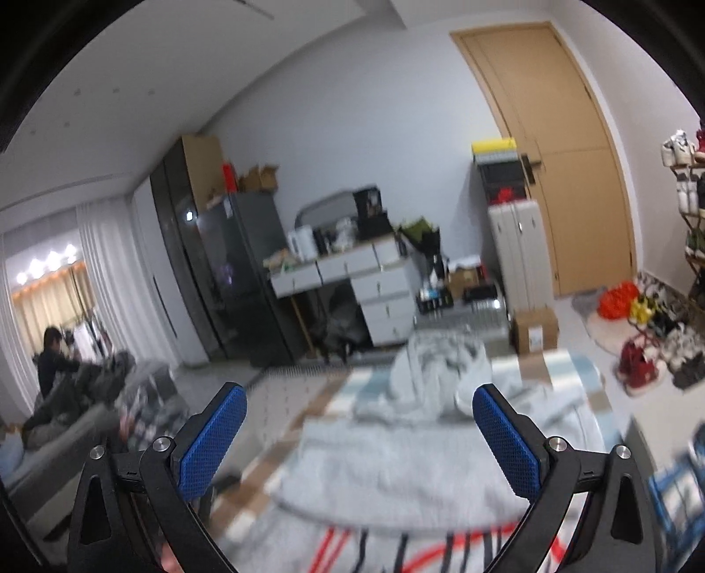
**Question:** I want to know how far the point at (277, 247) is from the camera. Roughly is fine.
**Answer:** 204 cm

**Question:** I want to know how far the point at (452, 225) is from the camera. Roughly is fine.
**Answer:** 167 cm

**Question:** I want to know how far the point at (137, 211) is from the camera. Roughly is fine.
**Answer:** 231 cm

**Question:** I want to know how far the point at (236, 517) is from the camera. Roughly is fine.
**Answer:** 31 cm

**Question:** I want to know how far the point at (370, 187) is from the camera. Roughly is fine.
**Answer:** 140 cm

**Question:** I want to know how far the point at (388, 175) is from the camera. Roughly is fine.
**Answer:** 170 cm

